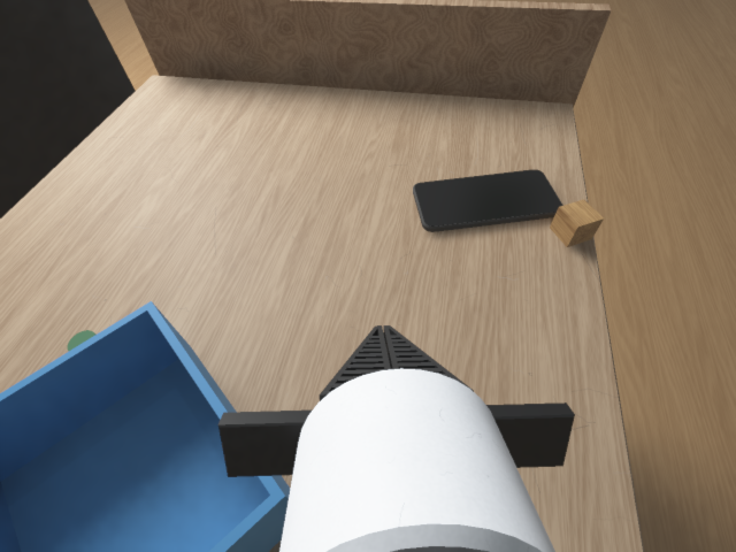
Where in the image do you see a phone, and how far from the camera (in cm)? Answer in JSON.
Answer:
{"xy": [485, 200], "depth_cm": 43.0}

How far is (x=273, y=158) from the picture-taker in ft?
1.66

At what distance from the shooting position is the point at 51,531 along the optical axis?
0.874 ft

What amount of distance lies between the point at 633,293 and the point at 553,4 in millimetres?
1223

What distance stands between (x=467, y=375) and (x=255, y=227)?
0.27m

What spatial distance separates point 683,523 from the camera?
39.46 inches

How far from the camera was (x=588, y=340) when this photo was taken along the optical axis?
33.5 centimetres

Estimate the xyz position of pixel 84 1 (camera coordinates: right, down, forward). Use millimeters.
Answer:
(-755, -730, 1065)

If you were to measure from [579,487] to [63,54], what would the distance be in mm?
1394

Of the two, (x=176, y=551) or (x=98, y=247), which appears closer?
(x=176, y=551)

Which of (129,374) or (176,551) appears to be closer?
(176,551)

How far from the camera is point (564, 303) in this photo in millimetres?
359

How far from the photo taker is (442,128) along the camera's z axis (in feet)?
1.73

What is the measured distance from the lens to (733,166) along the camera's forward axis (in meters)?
1.79

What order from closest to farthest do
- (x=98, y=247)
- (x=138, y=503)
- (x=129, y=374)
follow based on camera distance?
(x=138, y=503) → (x=129, y=374) → (x=98, y=247)

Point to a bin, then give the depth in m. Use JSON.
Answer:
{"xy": [128, 453], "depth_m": 0.294}

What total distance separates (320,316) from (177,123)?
0.39 metres

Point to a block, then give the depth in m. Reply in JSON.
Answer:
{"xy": [575, 222], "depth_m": 0.377}

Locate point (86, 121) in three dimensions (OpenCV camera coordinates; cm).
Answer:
(-78.9, -43.4, 112.1)

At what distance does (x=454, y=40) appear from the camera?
1.783 feet
